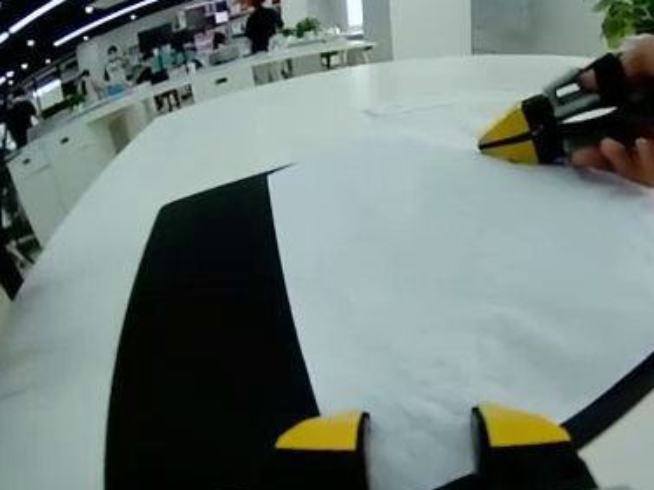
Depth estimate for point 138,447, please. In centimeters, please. Measured from the camera, point 138,447 is 13.0 centimeters away.
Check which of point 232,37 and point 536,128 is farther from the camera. Comparing point 536,128 and point 232,37, the more distant object is point 232,37.
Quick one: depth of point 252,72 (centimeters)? Point 252,72 lies at roughly 208.4 centimeters from the camera.
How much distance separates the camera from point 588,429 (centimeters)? From the viewpoint of this photo, point 588,429 is 9.4 centimeters away.
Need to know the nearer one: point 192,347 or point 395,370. Comparing how far point 192,347 and point 395,370 are from the camera, the nearer is point 395,370.
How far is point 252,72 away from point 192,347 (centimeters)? The real-world distance between point 252,72 and point 192,347 is approximately 224.8 centimeters.
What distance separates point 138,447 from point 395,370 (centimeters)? The real-world distance between point 138,447 and point 395,370 is approximately 12.1 centimeters.
